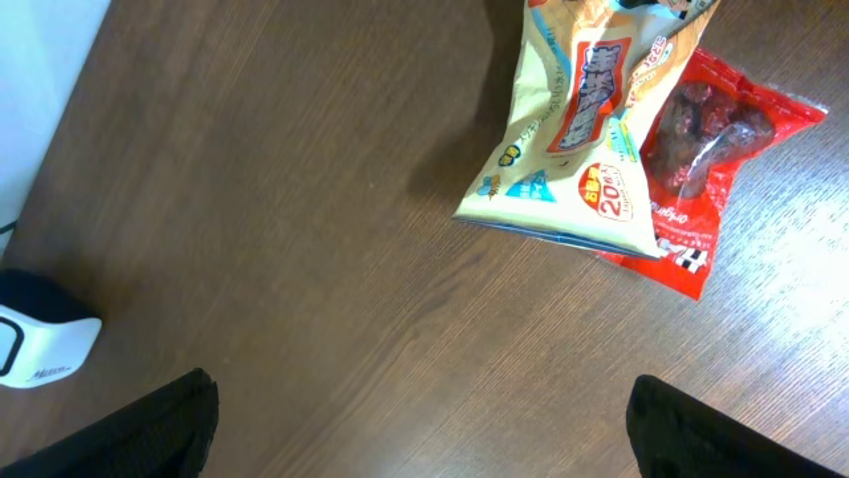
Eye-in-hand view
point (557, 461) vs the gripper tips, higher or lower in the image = Lower.
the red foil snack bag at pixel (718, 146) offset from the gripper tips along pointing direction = 21.6 centimetres.
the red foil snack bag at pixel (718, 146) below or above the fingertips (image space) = Above.
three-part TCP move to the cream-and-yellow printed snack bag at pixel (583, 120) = 10.6 centimetres right / 2.4 centimetres up / 22.1 centimetres forward.
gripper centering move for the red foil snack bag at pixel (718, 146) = 19.9 centimetres right / 0.8 centimetres up.
